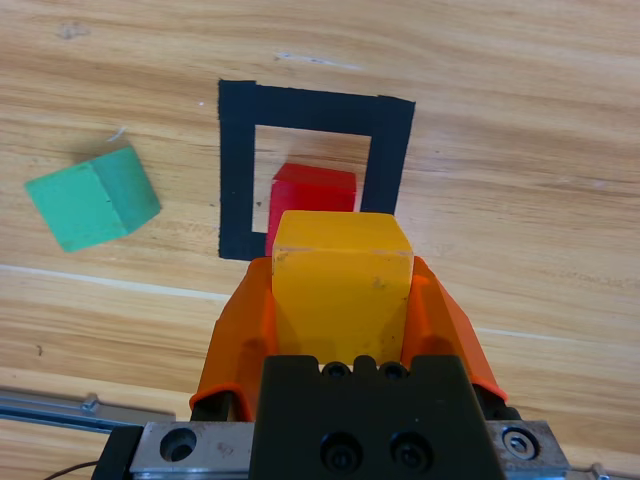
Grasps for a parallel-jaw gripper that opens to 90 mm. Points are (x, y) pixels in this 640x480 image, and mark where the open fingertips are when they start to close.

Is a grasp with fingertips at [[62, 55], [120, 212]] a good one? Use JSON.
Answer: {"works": false, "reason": "finger_hits_object"}

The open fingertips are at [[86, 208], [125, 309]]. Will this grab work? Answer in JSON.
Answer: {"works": false, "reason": "finger_hits_object"}

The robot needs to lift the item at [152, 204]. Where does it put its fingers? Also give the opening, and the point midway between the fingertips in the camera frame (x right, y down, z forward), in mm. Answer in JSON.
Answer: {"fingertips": [[72, 132], [143, 247]], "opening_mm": 72, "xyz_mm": [-119, -32, 221]}

